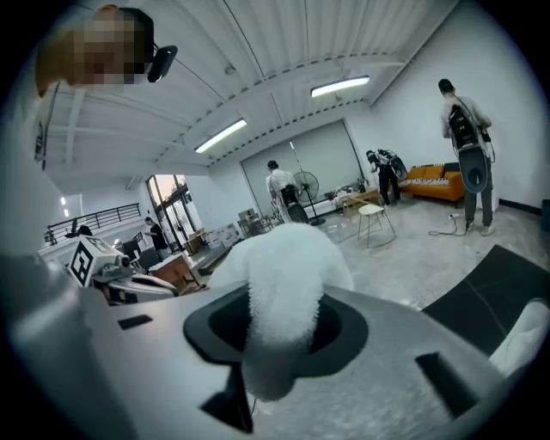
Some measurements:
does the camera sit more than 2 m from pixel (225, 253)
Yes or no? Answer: yes
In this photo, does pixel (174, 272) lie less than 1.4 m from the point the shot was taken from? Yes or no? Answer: no
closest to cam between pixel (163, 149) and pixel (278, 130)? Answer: pixel (163, 149)
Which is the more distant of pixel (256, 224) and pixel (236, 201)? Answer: My answer is pixel (236, 201).
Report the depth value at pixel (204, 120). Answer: About 1.8 m from the camera.
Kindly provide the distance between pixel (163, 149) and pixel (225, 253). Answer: The distance is about 2.9 m.
